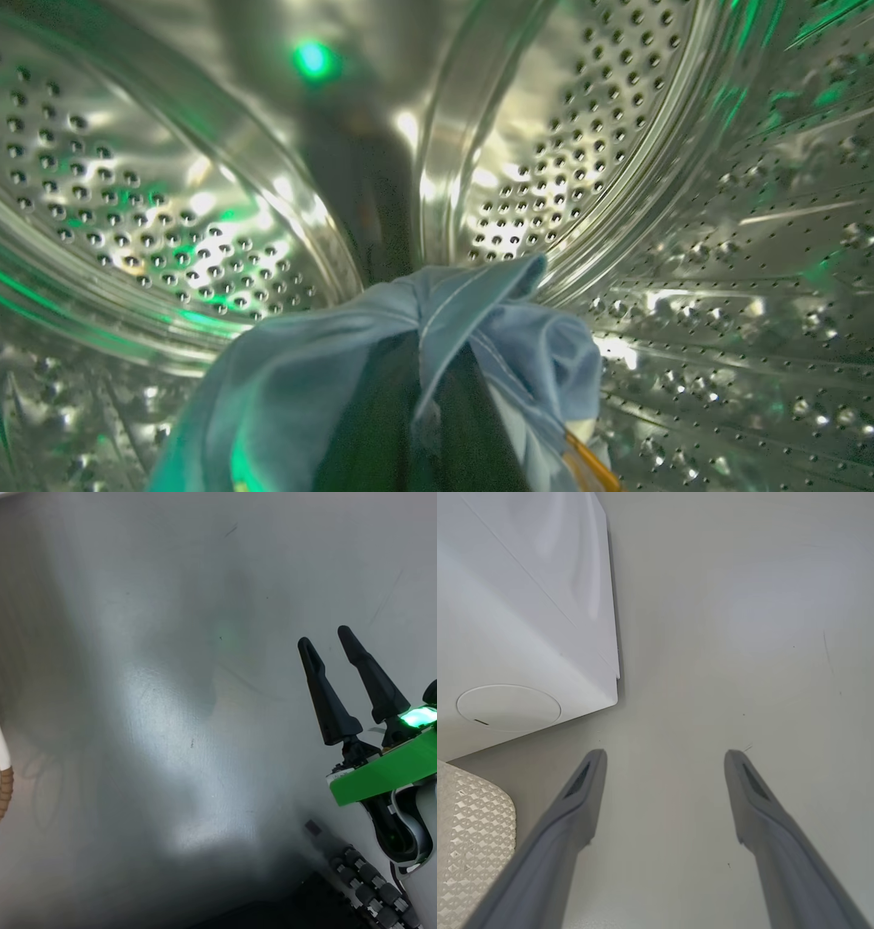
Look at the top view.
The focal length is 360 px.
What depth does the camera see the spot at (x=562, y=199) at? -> 27.8 centimeters from the camera.
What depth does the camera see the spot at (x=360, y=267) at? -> 27.0 centimeters from the camera.
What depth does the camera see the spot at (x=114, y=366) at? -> 23.7 centimeters from the camera.
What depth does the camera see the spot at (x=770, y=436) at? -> 17.5 centimeters from the camera.
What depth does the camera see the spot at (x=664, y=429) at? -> 21.0 centimeters from the camera.
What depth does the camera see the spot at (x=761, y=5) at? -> 18.7 centimeters from the camera.
